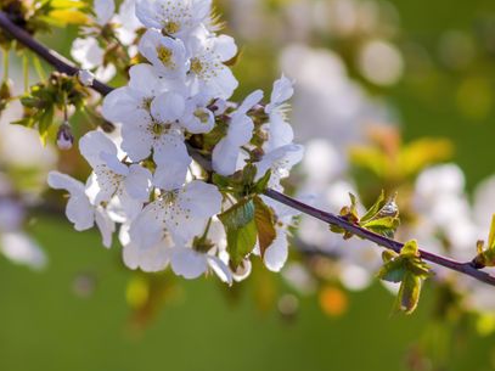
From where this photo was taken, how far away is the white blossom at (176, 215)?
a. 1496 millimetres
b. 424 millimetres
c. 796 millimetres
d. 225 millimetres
b.

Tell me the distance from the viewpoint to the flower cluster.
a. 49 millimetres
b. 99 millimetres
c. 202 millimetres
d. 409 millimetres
d.

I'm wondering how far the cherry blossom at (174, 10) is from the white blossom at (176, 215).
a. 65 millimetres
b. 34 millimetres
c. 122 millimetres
a.

